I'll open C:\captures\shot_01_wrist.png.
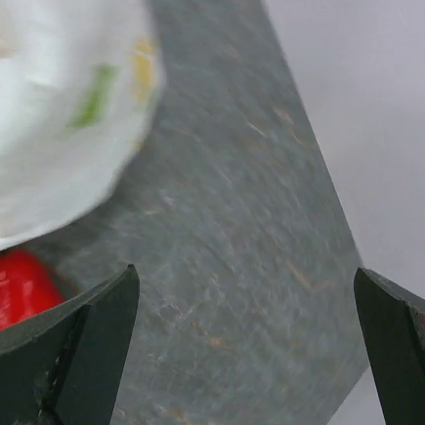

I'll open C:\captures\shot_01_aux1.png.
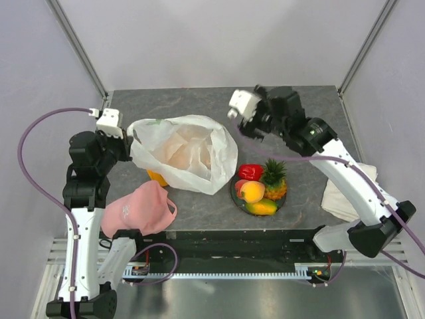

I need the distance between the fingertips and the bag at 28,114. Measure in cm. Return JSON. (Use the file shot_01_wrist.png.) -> {"value_cm": 20.0}
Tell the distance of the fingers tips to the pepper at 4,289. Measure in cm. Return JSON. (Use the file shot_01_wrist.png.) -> {"value_cm": 25.4}
